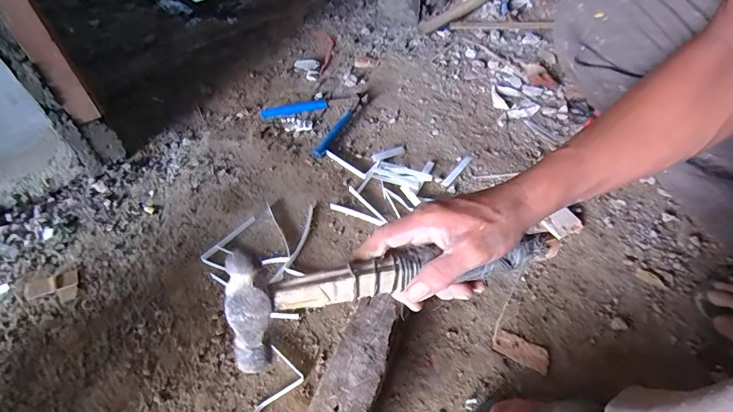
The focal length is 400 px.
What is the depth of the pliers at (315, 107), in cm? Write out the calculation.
Opposite edges: (260, 111), (366, 95)
Real span across the line of sight ≈ 21.9 cm
Span in the image = √((366 − 260)² + (111 − 95)²) = 107 px
Depth = focal length × real span / span in the image = 400 × 21.9 / 107 = 81.9 cm
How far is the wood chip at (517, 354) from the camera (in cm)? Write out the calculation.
Opposite edges: (492, 338), (549, 364)
Real span across the line of sight ≈ 7.7 cm
Span in the image = √((549 − 492)² + (364 − 338)²) = 63 px
Depth = focal length × real span / span in the image = 400 × 7.7 / 63 = 48.9 cm
